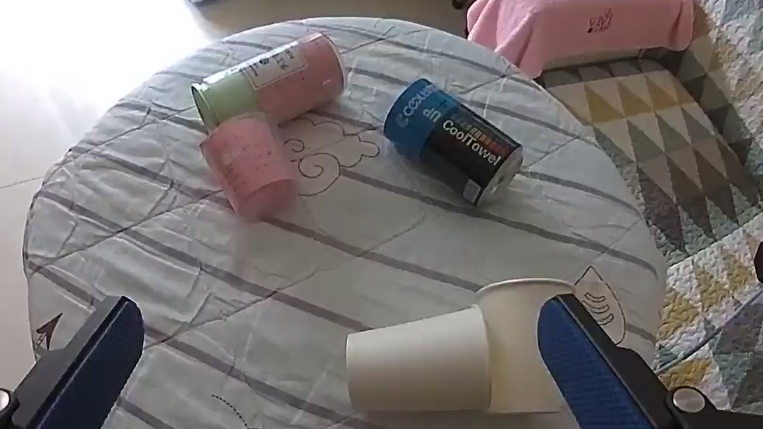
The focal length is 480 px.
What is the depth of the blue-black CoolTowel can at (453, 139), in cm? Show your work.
Physical size ~ 6.6 cm
Edges: (429, 175), (473, 111)
Apparent size = sqrt((473 - 429)**2 + (175 - 111)**2) = 78 px
Distance = focal length * physical size / apparent size = 480 * 6.6 / 78 = 40.6 cm
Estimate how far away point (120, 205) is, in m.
0.40
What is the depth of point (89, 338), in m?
0.09
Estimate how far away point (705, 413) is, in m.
0.06
